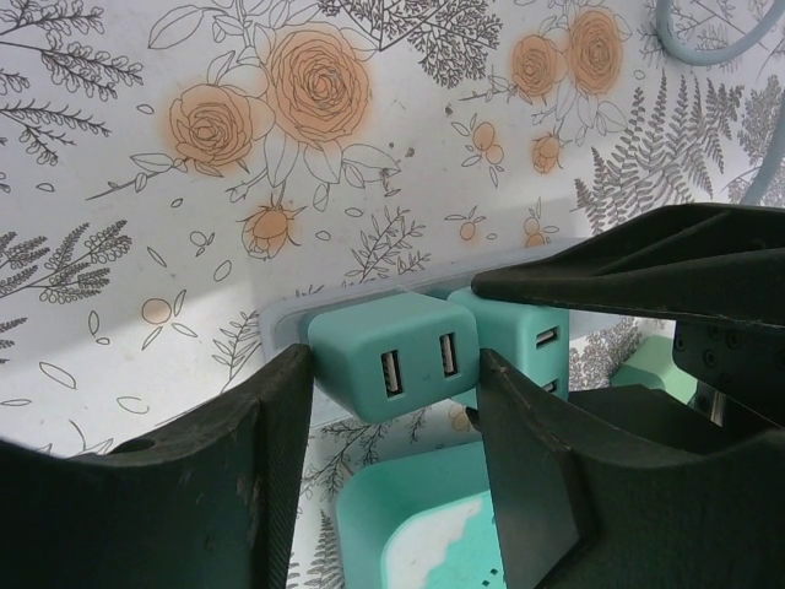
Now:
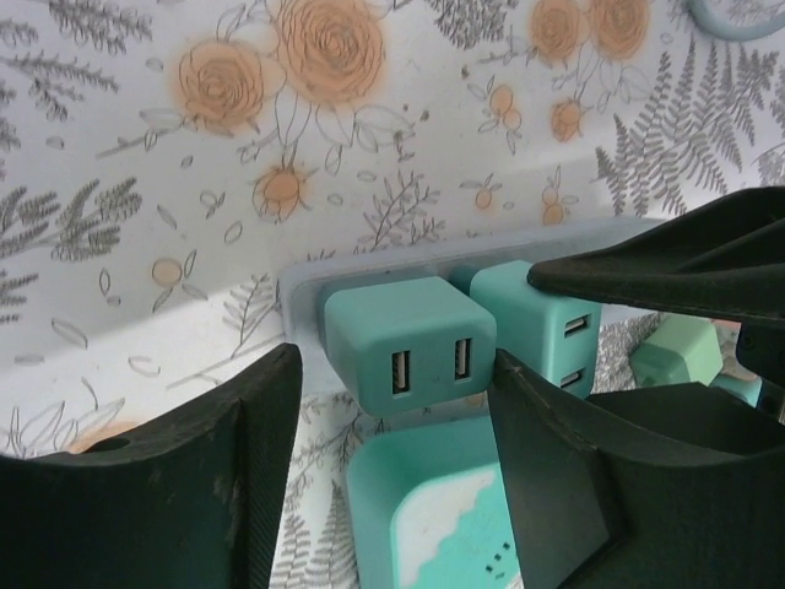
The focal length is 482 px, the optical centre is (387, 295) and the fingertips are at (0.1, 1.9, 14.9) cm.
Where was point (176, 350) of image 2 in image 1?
[165, 388]
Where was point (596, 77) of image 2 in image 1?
[574, 112]
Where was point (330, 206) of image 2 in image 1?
[318, 242]
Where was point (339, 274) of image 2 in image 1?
[324, 304]
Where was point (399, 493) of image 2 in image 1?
[390, 525]
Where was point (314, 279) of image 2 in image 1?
[299, 310]
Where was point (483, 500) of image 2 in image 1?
[471, 528]
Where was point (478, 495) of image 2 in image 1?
[466, 524]
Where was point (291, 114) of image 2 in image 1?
[279, 154]
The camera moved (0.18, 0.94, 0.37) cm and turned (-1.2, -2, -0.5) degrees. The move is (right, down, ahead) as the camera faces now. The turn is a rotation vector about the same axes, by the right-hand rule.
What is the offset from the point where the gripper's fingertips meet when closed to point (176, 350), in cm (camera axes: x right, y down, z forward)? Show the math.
In image 1: (165, 388)
Lens distortion: small
Without the rotation = (165, 388) rotated by (1.2, 2, 0.5) degrees = (185, 374)
Parallax in y = 374 - 350 = 24 px
Pixels from centre = 374 - 295 = 79 px
Depth = (focal length * move down - pixels from centre * move ahead) / parallax = (482 * 0.94 - 79 * 0.37) / 24 = (453.08 - 29.23) / 24 = 423.85 / 24 = 17.7 cm
Right of the camera = (x - centre x) * depth / focal length = (176 - 387) * 17.7 / 482 = -7.7 cm
Down from the camera = (y - centre y) * depth / focal length = (350 - 295) * 17.7 / 482 = 2.0 cm
From the fingertips = (right, down, depth) - fingertips = (-7.7, 2.0, 17.7) - (0.1, 1.9, 14.9) = (-7.8, 0.1, 2.8) cm
Between the fingers? no
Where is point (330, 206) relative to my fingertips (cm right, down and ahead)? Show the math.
In image 1: (318, 242)
Lens distortion: small
Without the rotation = (318, 242) rotated by (1.2, 2, 0.5) degrees = (335, 231)
Parallax in y = 231 - 206 = 25 px
Pixels from centre = 231 - 295 = -64 px
Depth = (focal length * move down - pixels from centre * move ahead) / parallax = (482 * 0.94 - (-64) * 0.37) / 25 = (453.08 - (-23.68)) / 25 = 476.76 / 25 = 19.1 cm
Right of the camera = (x - centre x) * depth / focal length = (330 - 387) * 19.1 / 482 = -2.3 cm
Down from the camera = (y - centre y) * depth / focal length = (206 - 295) * 19.1 / 482 = -3.5 cm
From the fingertips = (right, down, depth) - fingertips = (-2.3, -3.5, 19.1) - (0.1, 1.9, 14.9) = (-2.4, -5.4, 4.2) cm
Between the fingers? no
